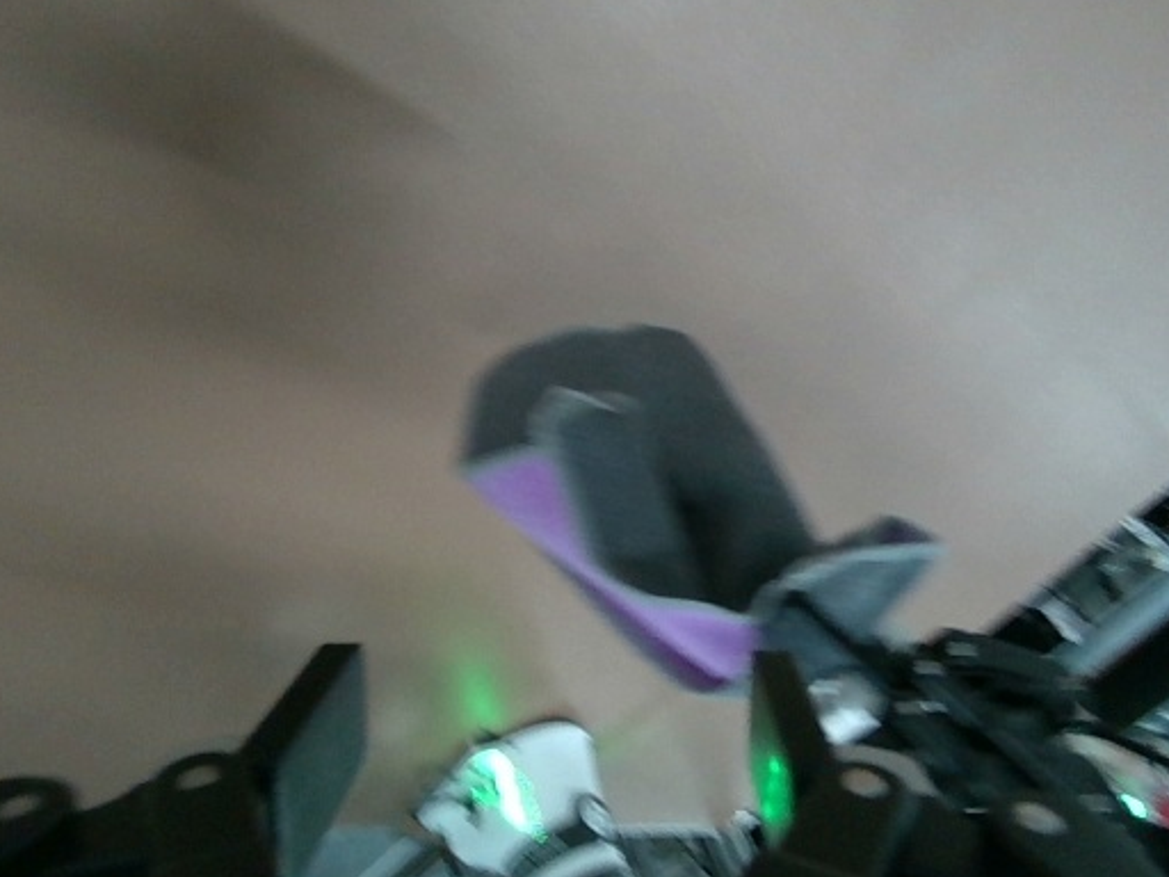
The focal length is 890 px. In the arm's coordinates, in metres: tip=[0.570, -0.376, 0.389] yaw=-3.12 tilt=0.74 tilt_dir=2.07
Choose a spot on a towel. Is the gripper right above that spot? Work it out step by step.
Towel: at (629, 453)
Going straight down, the gripper lands at: (276, 23)
Offset right in the image: about 0.066 m
Offset up in the image: about -0.071 m
Image right, in the arm's axes = (cos(yaw), sin(yaw)) = (cos(-3.12), sin(-3.12)) = (-1.000, -0.022)
Image up, in the arm's axes = (-sin(yaw), cos(yaw)) = (0.022, -1.000)
Move = offset right * image right + offset up * image up = 0.066 * (-1.000, -0.022) + (-0.071) * (0.022, -1.000) = (-0.068, 0.070) m
Target = tip + move = (0.570, -0.376) + (-0.068, 0.070) = (0.502, -0.306) m
Distance to move = sqrt((-0.068)^2 + 0.070^2) = 0.098 m
Lined up (within 0.02 m)? 0.098 >= 0.02, so no
